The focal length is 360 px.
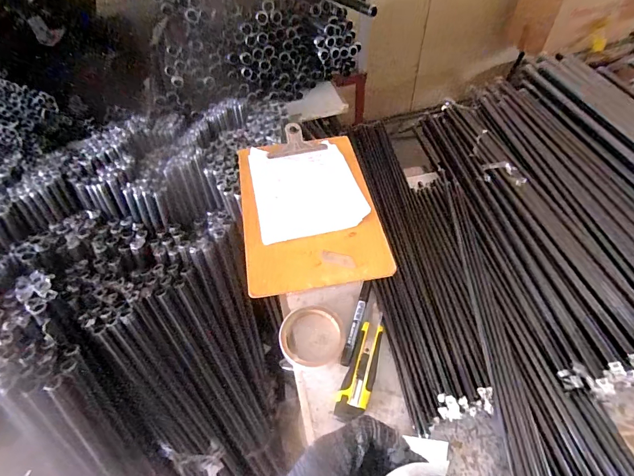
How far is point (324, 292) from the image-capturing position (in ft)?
1.897

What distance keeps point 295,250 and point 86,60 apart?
81.8 centimetres

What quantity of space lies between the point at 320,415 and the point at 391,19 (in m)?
1.905

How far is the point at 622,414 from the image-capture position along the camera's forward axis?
465 mm

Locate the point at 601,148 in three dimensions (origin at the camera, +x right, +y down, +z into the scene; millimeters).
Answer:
(568, -179, 726)

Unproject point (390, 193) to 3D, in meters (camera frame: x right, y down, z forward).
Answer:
(0.134, -0.081, 0.665)

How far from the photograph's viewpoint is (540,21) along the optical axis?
64.03 inches

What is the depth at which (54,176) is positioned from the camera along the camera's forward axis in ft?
2.375

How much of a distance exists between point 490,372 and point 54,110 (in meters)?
0.950

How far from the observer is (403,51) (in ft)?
6.288

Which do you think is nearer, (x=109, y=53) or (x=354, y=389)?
(x=354, y=389)

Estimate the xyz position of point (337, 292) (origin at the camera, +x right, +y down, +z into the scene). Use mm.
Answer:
(33, 87, 575)

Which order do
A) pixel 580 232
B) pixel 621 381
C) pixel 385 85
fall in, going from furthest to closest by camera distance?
pixel 385 85 > pixel 580 232 > pixel 621 381

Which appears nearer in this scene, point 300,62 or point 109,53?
point 300,62

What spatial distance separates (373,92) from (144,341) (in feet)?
6.064

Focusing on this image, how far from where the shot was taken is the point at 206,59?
2.600 feet

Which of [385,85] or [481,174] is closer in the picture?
[481,174]

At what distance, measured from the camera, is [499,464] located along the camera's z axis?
1.424 ft

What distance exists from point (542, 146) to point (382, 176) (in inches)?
13.12

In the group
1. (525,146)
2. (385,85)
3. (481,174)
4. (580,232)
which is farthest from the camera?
(385,85)

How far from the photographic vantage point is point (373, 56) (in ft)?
6.313

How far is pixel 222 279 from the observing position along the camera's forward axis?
0.767 metres

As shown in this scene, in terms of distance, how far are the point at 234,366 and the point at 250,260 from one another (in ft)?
1.545
